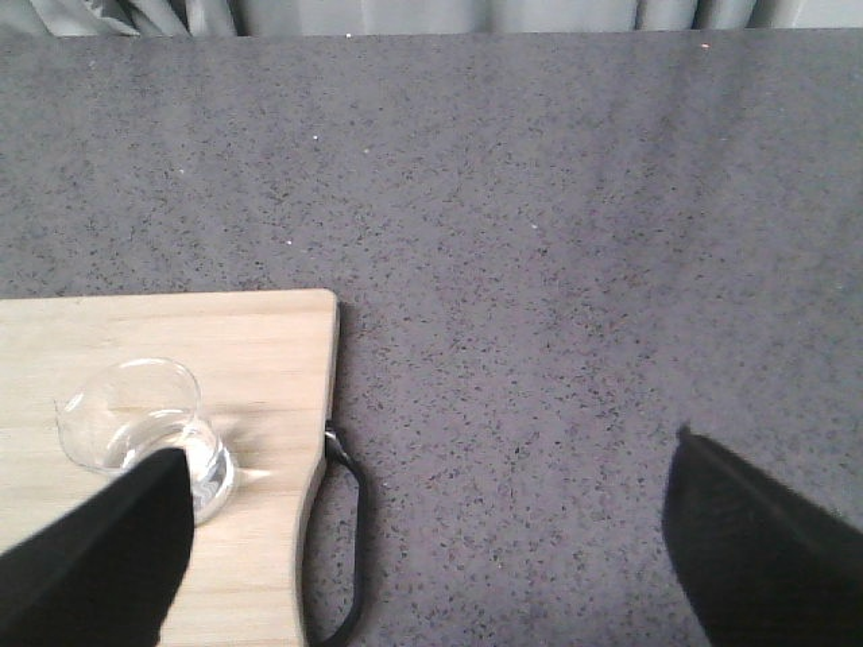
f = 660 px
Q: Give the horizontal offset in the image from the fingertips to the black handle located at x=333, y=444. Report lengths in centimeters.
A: Should be 4.6 centimeters to the left.
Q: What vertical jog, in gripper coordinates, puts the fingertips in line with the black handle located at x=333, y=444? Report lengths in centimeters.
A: Move 9.5 centimeters down.
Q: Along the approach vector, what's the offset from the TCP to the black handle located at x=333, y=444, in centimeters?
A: Approx. 16.6 centimeters.
